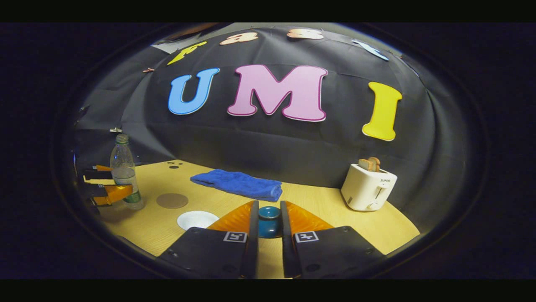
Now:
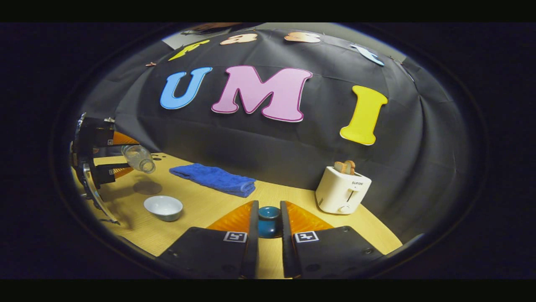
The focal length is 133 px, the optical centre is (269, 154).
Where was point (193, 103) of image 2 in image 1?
[205, 107]
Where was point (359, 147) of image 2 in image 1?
[381, 143]
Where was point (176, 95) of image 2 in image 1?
[185, 100]
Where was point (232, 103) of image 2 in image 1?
[249, 105]
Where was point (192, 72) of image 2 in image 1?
[198, 74]
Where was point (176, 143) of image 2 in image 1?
[192, 149]
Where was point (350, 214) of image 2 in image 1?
[377, 210]
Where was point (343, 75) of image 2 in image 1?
[356, 71]
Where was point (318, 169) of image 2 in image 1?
[343, 167]
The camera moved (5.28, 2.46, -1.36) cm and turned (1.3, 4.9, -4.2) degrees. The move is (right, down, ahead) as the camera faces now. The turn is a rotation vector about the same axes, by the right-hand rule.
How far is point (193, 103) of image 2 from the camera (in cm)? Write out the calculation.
Match in image 1: (205, 107)
Lens distortion: too large to triangulate
Depth by eye ~ 56.4 cm
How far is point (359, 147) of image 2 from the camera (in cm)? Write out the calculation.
Match in image 1: (381, 143)
Lens distortion: too large to triangulate
Depth by eye ~ 48.4 cm
